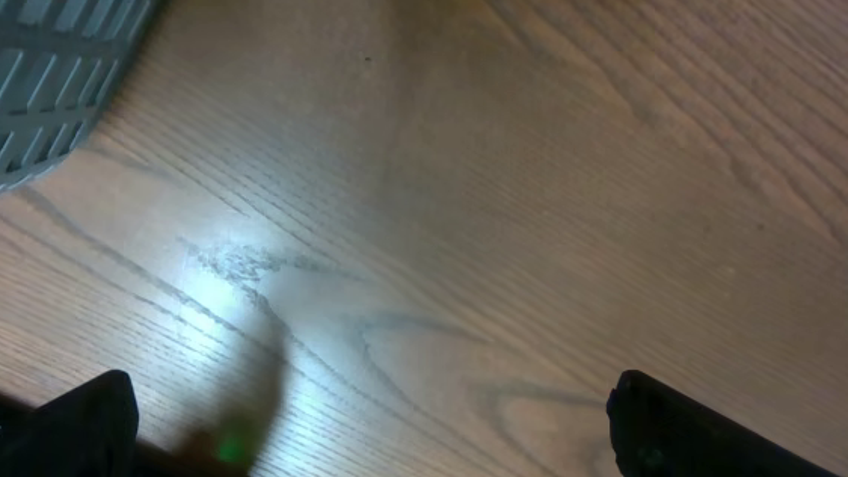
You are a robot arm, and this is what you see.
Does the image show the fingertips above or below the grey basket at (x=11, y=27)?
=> below
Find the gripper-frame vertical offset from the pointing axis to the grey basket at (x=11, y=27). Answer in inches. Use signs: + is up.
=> 2.4
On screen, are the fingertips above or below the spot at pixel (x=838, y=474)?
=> above
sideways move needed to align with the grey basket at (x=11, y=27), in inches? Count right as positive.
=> -4.5
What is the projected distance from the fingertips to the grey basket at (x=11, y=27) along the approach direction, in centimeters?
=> 9.9
